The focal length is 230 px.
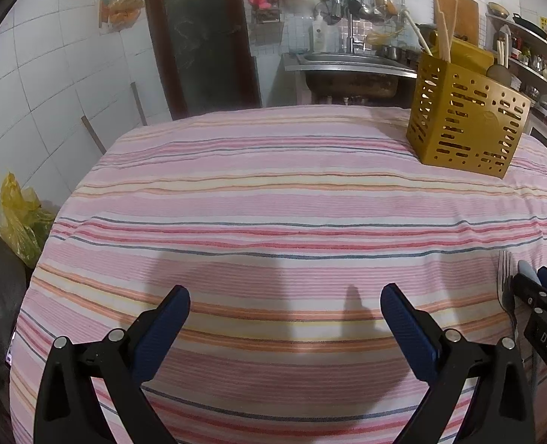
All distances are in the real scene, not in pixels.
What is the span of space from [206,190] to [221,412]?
0.188 metres

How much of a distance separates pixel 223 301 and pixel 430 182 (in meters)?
0.225

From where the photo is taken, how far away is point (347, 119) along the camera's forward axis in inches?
11.98

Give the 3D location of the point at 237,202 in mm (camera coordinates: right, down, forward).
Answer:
(-32, -17, 203)

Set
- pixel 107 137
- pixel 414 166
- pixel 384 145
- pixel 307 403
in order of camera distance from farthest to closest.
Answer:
1. pixel 107 137
2. pixel 384 145
3. pixel 414 166
4. pixel 307 403

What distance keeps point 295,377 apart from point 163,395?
80 mm

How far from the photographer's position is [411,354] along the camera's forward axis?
0.069 meters

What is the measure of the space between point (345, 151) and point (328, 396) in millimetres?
236

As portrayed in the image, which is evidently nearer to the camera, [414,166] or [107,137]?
[414,166]

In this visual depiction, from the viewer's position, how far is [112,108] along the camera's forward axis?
105.8 cm

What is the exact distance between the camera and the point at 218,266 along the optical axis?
159 millimetres

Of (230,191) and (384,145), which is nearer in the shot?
(230,191)

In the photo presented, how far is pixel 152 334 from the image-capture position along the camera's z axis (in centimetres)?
7.2

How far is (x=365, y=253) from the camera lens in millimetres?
155

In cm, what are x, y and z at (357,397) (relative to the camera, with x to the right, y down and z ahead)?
(4.4, 9.4, 9.2)

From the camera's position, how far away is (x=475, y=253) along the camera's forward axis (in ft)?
0.447

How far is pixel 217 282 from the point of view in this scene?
15.1cm

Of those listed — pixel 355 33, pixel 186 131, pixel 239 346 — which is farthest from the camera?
pixel 355 33

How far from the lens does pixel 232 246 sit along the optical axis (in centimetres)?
17.0

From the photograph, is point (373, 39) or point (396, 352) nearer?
point (396, 352)

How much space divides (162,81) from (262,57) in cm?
70.3

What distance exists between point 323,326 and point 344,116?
11.77 inches

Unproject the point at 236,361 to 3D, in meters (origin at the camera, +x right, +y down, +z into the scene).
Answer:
(-0.022, 0.079, 0.114)
